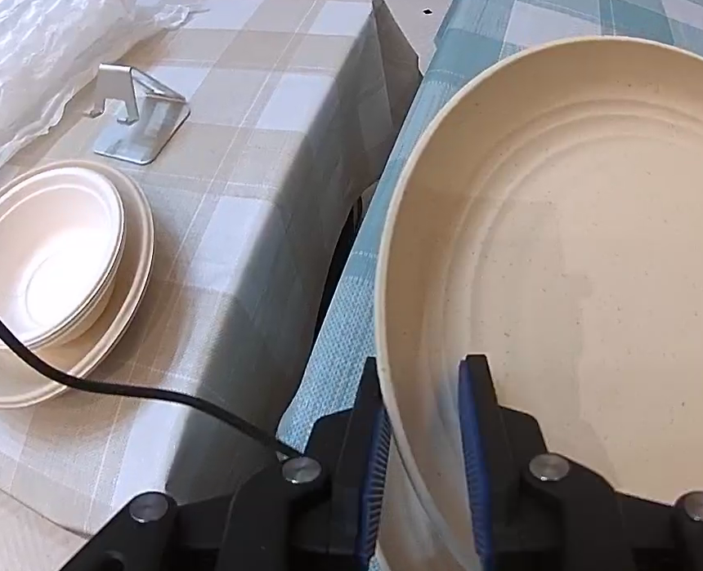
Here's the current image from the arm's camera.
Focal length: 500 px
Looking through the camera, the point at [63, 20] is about 0.373 metres away.
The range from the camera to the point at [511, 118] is 0.159 metres.
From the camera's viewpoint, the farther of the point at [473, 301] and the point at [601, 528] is the point at [473, 301].
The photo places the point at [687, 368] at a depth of 0.140 metres.
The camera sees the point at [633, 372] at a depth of 0.141 metres.
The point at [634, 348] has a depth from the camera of 0.144 metres.
